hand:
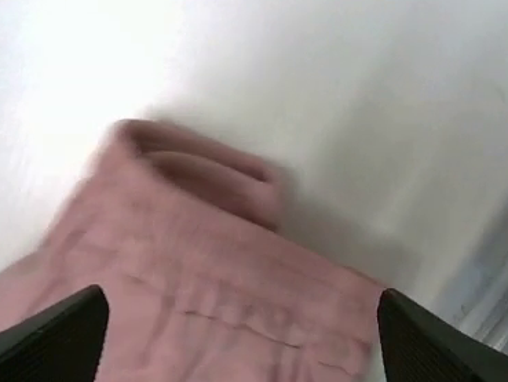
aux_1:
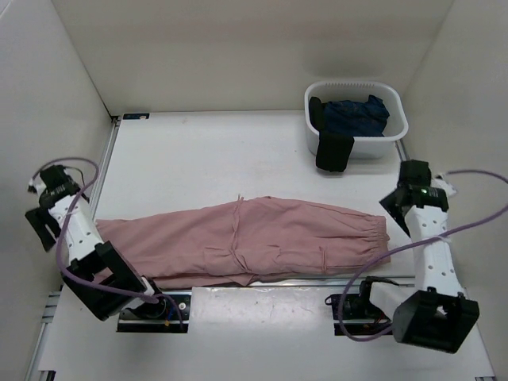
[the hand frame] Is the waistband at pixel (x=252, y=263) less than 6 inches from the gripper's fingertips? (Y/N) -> Y
